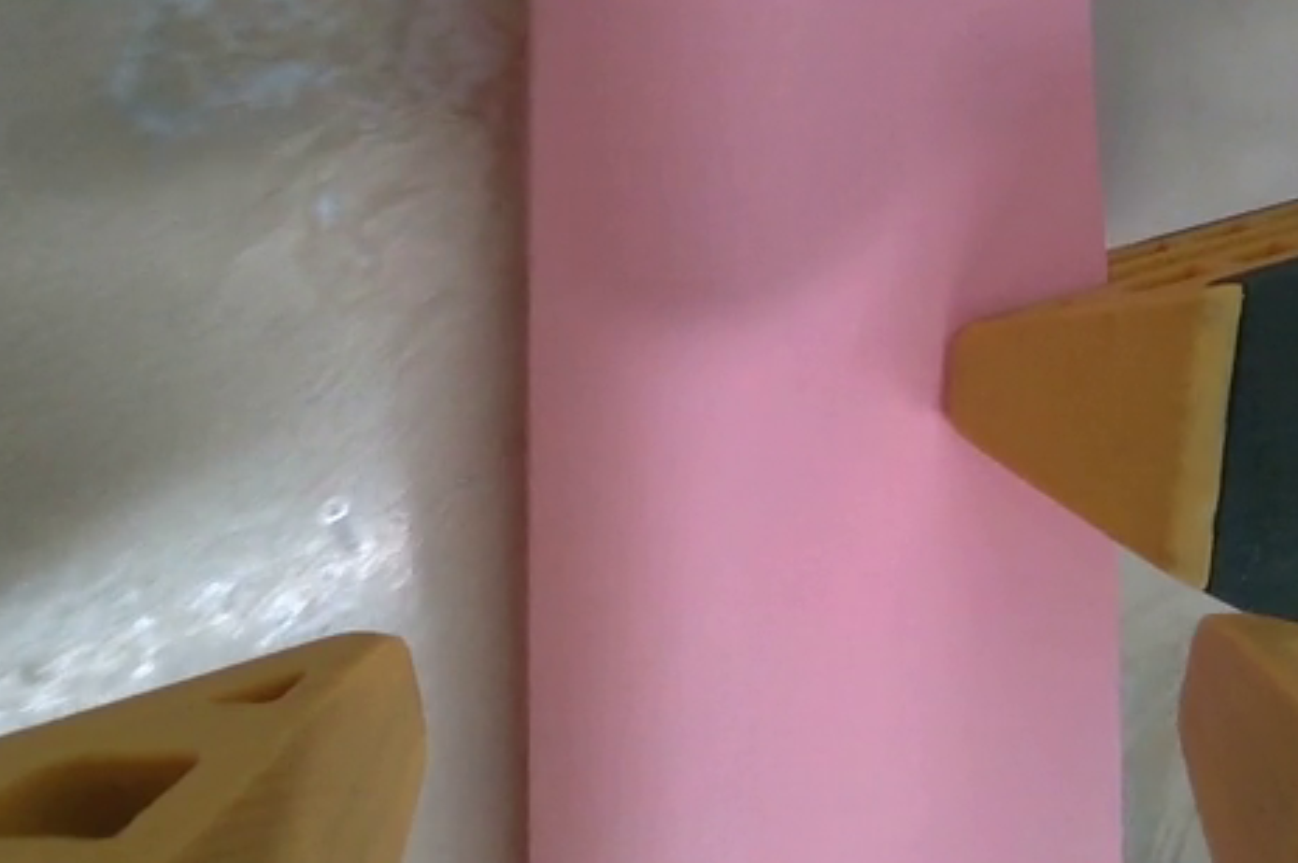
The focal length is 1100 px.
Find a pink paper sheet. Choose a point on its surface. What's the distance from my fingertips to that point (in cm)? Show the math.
Where the fingertips would meet: at (791, 669), depth ≈ 9.4 cm
Pink paper sheet: at (828, 643), depth ≈ 14.3 cm
Ahead = object depth - fingertip depth = 14.3 - 9.4 = 4.9 cm
Right of the fingertips ≈ 0.5 cm
Down from the fingertips ≈ 1.4 cm
Distance = √(ahead² + right² + down²) = √(4.9² + 0.5² + 1.4²) = 5.1 cm
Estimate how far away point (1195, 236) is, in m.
0.162
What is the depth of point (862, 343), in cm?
13.8
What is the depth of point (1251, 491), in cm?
12.1
